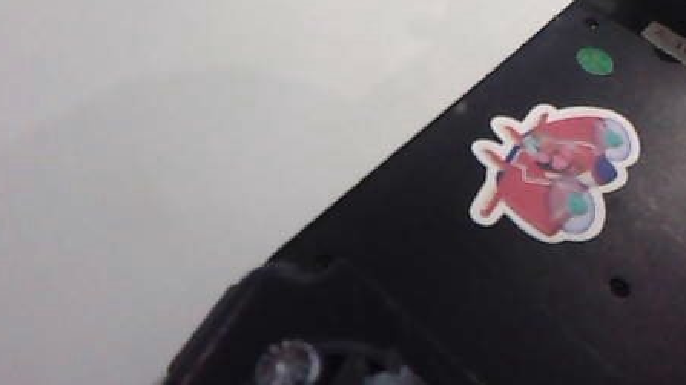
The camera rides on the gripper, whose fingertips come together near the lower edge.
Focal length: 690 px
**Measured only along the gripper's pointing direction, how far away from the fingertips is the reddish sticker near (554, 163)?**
About 6.9 centimetres

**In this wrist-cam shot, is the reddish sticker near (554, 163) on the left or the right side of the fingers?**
Right

